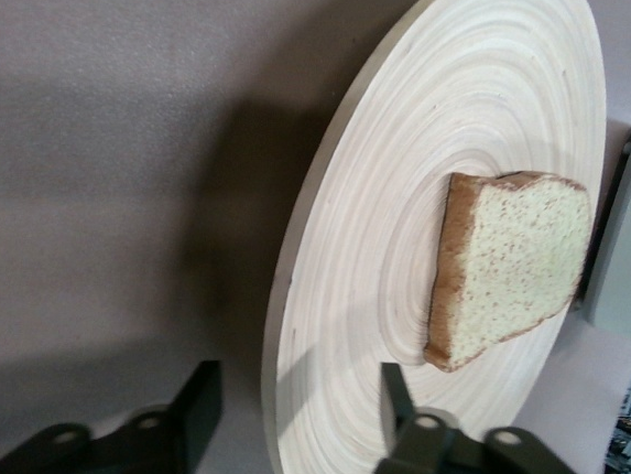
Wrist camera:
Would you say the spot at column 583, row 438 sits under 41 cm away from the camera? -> No.
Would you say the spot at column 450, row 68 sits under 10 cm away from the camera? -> No.
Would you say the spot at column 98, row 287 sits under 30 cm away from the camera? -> Yes.
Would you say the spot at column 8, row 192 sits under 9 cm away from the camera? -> No.
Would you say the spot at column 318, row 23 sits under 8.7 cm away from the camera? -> No.
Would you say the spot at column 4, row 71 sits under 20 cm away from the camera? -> Yes.
